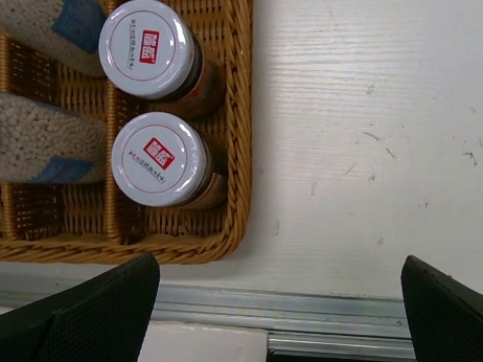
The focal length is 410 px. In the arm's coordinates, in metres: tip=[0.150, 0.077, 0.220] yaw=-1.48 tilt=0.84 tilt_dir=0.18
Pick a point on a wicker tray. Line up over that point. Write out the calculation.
Wicker tray: pixel (10, 223)
Spot straight below the gripper: (312, 225)
Gap right in the image ≈ -0.236 m
Gap up in the image ≈ 0.002 m
Image right, in the arm's axes = (cos(yaw), sin(yaw)) = (cos(-1.48), sin(-1.48)) = (0.091, -0.996)
Image up, in the arm's axes = (-sin(yaw), cos(yaw)) = (0.996, 0.091)
Move = gap right × image right + gap up × image up = -0.236 × (0.091, -0.996) + 0.002 × (0.996, 0.091) = (-0.019, 0.235) m
New position = tip + move = (0.150, 0.077) + (-0.019, 0.235) = (0.131, 0.312) m
Length of the move = √((-0.019)² + 0.235²) = 0.236 m
Lined up before the move (within 0.02 m)? 0.236 ≥ 0.02, so no
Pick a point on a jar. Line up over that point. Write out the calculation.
Jar: pixel (153, 57)
Spot straight below the gripper: (312, 225)
Gap right in the image ≈ -0.097 m
Gap up in the image ≈ 0.114 m
Image right, in the arm's axes = (cos(yaw), sin(yaw)) = (cos(-1.48), sin(-1.48)) = (0.091, -0.996)
Image up, in the arm's axes = (-sin(yaw), cos(yaw)) = (0.996, 0.091)
Move = gap right × image right + gap up × image up = -0.097 × (0.091, -0.996) + 0.114 × (0.996, 0.091) = (0.105, 0.107) m
New position = tip + move = (0.150, 0.077) + (0.105, 0.107) = (0.255, 0.184) m
Length of the move = √(0.105² + 0.107²) = 0.150 m
Lined up before the move (within 0.02 m)? 0.150 ≥ 0.02, so no
